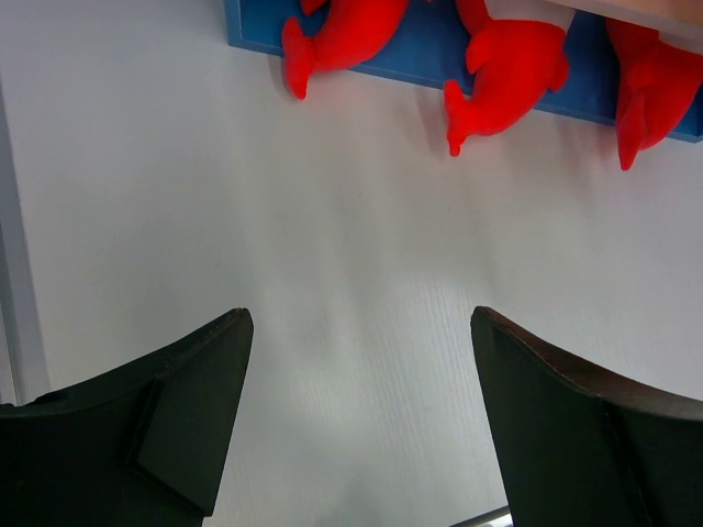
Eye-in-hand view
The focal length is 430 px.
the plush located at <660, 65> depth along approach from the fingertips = 32cm
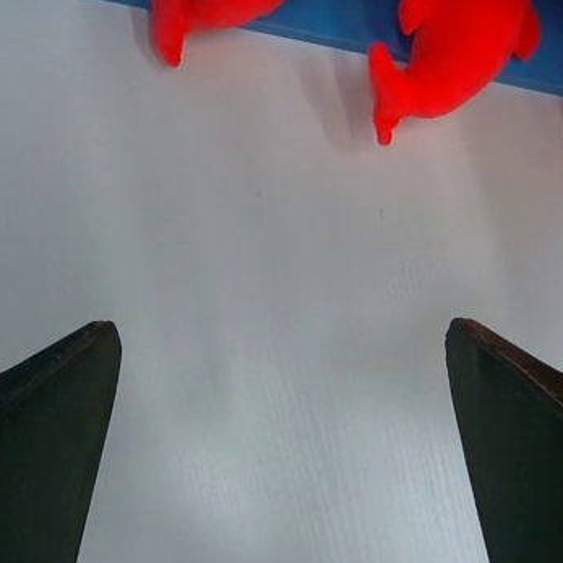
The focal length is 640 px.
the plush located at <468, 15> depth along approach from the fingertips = 29cm
